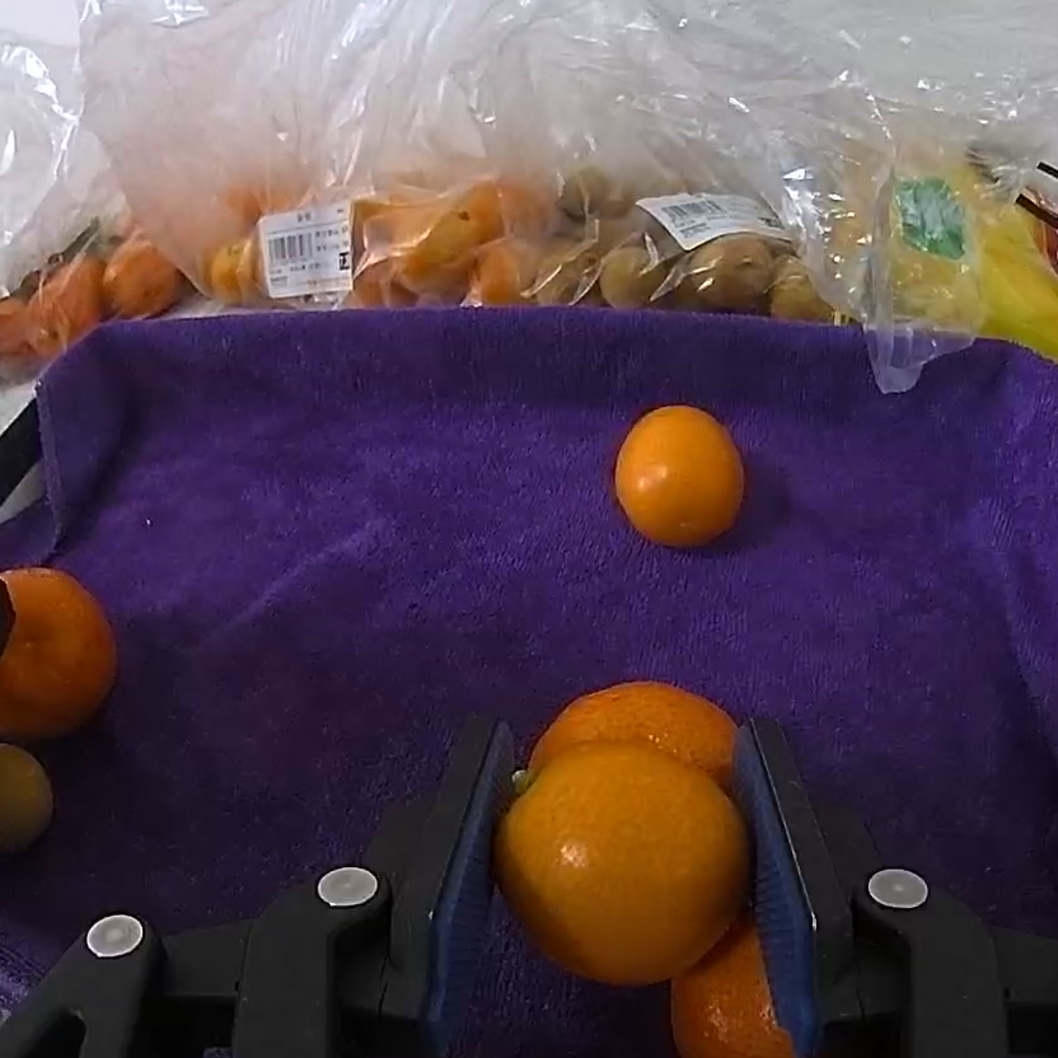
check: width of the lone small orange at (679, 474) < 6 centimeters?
Yes
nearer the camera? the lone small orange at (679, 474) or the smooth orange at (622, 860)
The smooth orange
